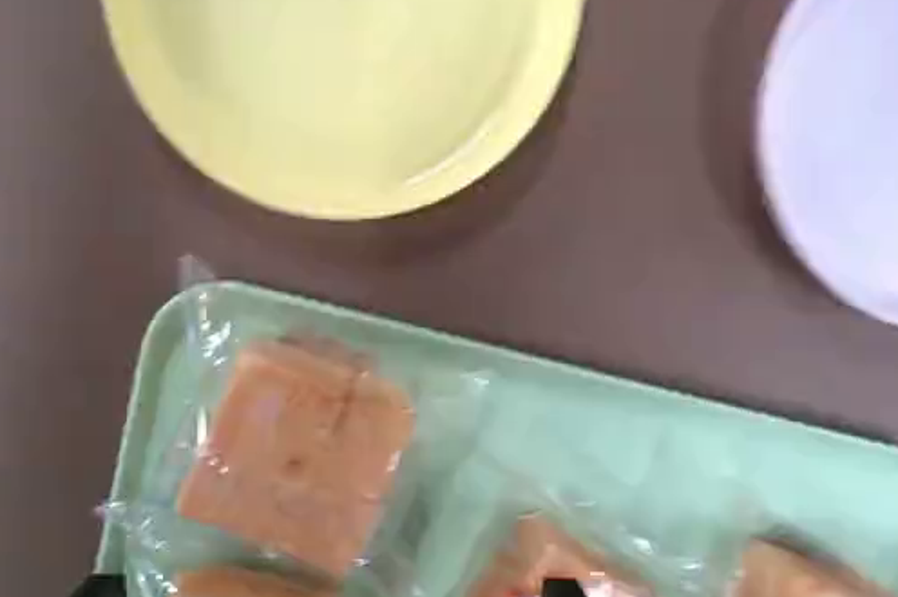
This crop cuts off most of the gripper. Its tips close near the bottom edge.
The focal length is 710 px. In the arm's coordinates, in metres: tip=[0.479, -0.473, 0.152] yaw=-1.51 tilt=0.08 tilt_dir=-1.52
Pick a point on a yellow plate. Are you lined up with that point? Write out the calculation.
Yellow plate: pixel (343, 67)
Spot straight below the gripper: (335, 446)
Offset right in the image ≈ 0.006 m
Offset up in the image ≈ 0.152 m
Image right, in the arm's axes = (cos(yaw), sin(yaw)) = (cos(-1.51), sin(-1.51)) = (0.061, -0.998)
Image up, in the arm's axes = (-sin(yaw), cos(yaw)) = (0.998, 0.061)
Move = offset right · image right + offset up · image up = 0.006 · (0.061, -0.998) + 0.152 · (0.998, 0.061) = (0.152, 0.003) m
Goal = tip + move = (0.479, -0.473) + (0.152, 0.003) = (0.631, -0.470) m
Distance to move = √(0.152² + 0.003²) = 0.152 m
Lined up (within 0.02 m)? 0.152 ≥ 0.02, so no
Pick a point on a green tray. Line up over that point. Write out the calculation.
Green tray: pixel (873, 498)
Spot straight below the gripper: (335, 446)
Offset right in the image ≈ 0.252 m
Offset up in the image ≈ -0.039 m
Image right, in the arm's axes = (cos(yaw), sin(yaw)) = (cos(-1.51), sin(-1.51)) = (0.061, -0.998)
Image up, in the arm's axes = (-sin(yaw), cos(yaw)) = (0.998, 0.061)
Move = offset right · image right + offset up · image up = 0.252 · (0.061, -0.998) + (-0.039) · (0.998, 0.061) = (-0.024, -0.254) m
Goal = tip + move = (0.479, -0.473) + (-0.024, -0.254) = (0.455, -0.727) m
Distance to move = √((-0.024)² + (-0.254)²) = 0.255 m
Already lined up (within 0.02 m)? 0.255 ≥ 0.02, so no
